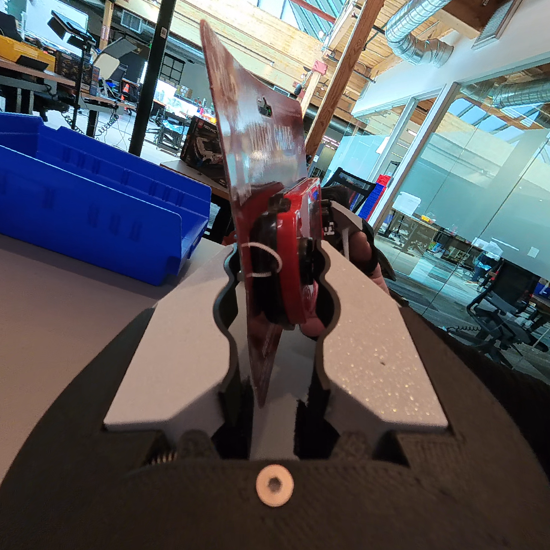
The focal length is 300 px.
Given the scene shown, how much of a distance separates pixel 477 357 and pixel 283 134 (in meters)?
0.374

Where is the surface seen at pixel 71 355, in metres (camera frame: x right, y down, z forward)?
(-0.166, 0.066, 0.246)

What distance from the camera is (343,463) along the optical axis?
0.052m

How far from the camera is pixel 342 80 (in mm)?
3525

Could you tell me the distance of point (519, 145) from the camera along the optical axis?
2.413 metres

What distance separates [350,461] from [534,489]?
3.2 cm

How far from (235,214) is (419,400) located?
0.252 feet

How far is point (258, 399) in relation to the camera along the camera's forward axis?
13.5 centimetres

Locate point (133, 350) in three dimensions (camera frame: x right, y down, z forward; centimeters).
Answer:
(-3.7, 2.0, 7.9)

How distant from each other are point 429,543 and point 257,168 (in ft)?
0.397

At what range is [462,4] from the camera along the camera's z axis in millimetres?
3252

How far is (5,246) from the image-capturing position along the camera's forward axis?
332 mm

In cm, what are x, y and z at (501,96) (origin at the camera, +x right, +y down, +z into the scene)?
(264.8, -209.6, 353.8)

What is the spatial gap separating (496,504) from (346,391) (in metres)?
0.030

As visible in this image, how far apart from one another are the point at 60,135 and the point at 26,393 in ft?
1.439

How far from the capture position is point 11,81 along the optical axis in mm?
1889

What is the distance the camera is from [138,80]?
3795 millimetres

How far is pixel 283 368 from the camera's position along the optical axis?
34.3cm
